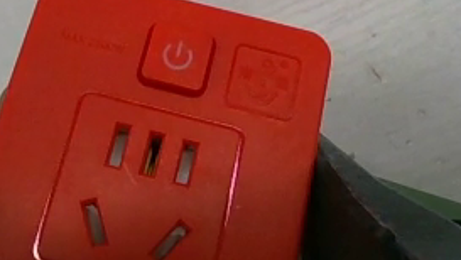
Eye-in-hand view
**For someone behind the camera facing the same way, is the red square plug adapter on their left-hand side?**
Yes

**In image coordinates where y increases downward, which object has the bigger y value: the red square plug adapter or the red button near x=178, y=56?**
The red square plug adapter

**If the arm reached for the image centre instead of the red square plug adapter, which way would it be off from the red square plug adapter, right or left?**
Right

**A slot cut to match the width of the red square plug adapter is used for the red button near x=178, y=56. Is the slot too wide or too narrow for it?**
Too wide

